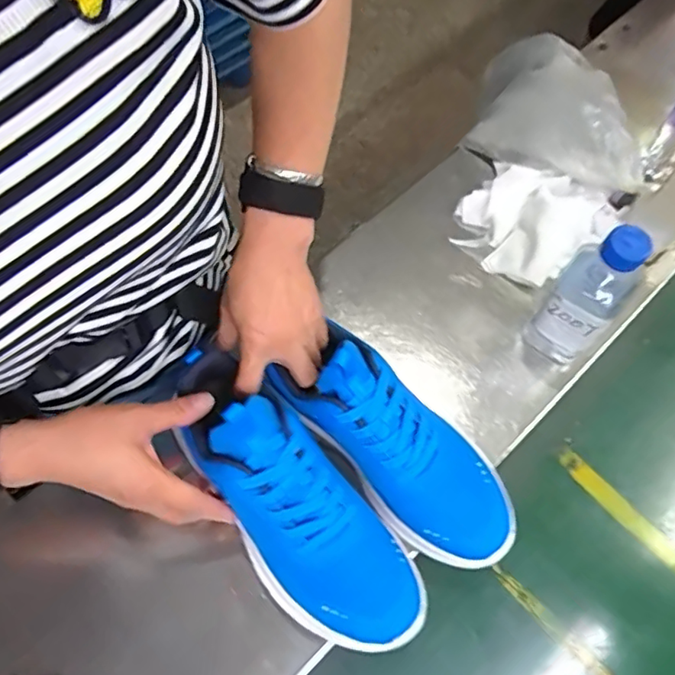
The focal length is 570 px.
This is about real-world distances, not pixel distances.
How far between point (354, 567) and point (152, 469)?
0.526 feet

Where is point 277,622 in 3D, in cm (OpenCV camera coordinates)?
(-4.8, 22.7, 45.4)

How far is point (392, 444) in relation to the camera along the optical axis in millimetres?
425

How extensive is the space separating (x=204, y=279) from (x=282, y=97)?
16.3 cm

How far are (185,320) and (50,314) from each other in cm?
15.0

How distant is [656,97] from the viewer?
72.2 centimetres

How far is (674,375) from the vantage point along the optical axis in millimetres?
556

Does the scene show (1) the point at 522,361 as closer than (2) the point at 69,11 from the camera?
No

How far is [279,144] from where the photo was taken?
1.269 feet

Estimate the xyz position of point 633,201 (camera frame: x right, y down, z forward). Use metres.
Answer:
(0.305, -0.140, 0.587)

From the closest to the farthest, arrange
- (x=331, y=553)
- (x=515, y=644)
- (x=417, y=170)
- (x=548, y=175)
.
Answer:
1. (x=331, y=553)
2. (x=515, y=644)
3. (x=548, y=175)
4. (x=417, y=170)

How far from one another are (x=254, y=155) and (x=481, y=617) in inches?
16.17

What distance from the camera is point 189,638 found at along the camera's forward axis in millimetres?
459

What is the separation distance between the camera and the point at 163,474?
38.7 centimetres

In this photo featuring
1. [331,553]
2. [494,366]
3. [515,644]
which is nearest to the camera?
[331,553]

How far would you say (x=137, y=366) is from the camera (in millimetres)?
431

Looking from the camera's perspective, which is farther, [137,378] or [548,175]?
[548,175]

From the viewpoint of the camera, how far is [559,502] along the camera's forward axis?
20.57 inches

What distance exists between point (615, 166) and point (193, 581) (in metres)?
0.560

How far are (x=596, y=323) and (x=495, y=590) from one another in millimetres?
242

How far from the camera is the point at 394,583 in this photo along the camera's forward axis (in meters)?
0.413

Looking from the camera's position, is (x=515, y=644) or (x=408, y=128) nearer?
(x=515, y=644)

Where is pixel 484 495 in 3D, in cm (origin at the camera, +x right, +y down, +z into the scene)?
(11.6, 12.5, 45.1)
